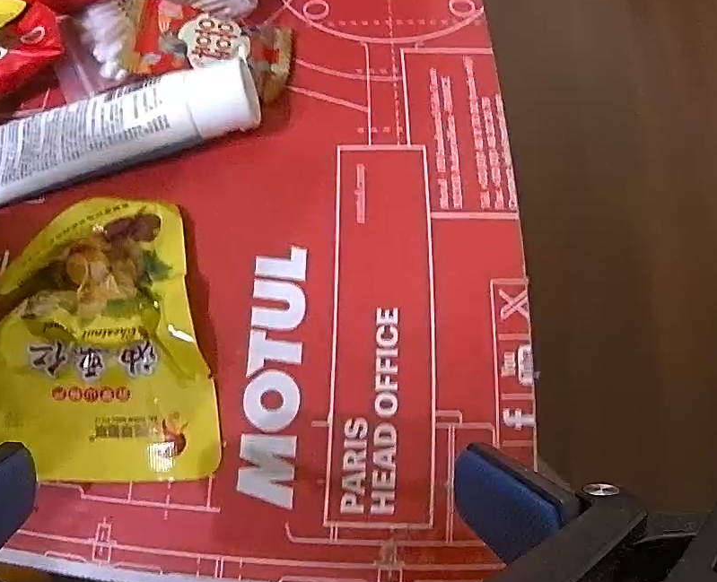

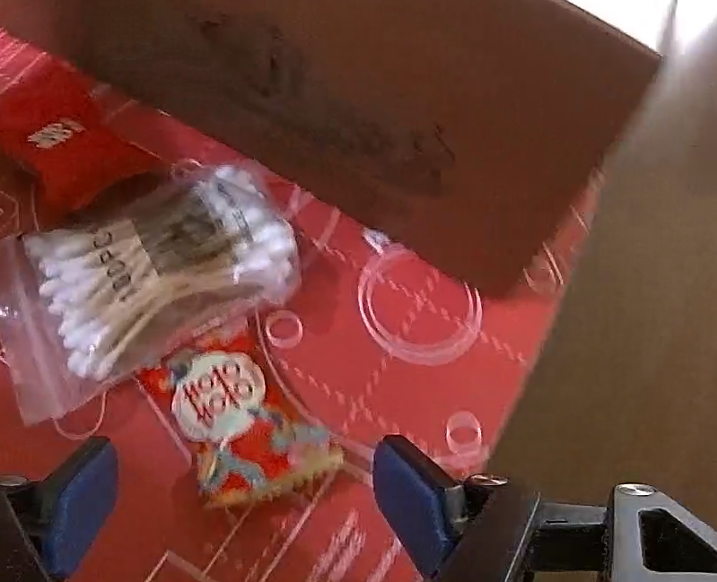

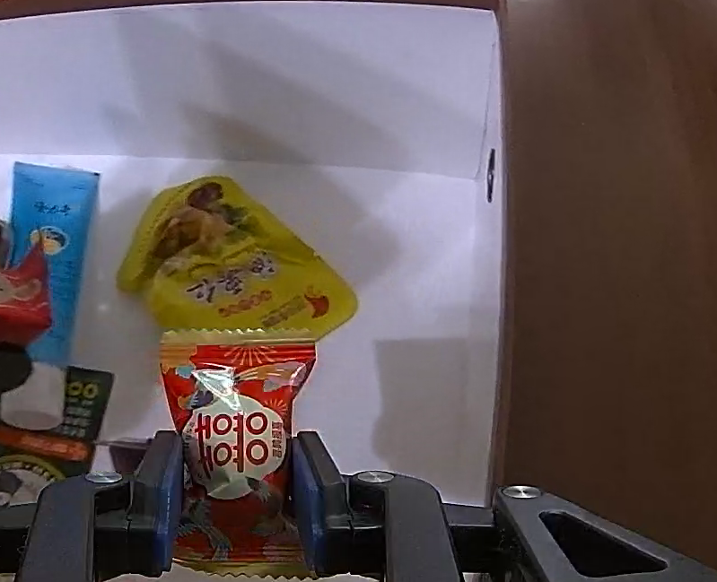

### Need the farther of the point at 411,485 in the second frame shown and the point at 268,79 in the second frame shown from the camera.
point at 268,79 in the second frame shown

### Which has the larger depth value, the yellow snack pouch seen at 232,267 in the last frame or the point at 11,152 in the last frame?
point at 11,152 in the last frame

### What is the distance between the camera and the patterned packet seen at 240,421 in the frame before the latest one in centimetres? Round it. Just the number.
19

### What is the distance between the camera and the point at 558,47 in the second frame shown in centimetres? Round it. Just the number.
14

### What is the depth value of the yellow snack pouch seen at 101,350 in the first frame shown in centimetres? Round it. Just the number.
21

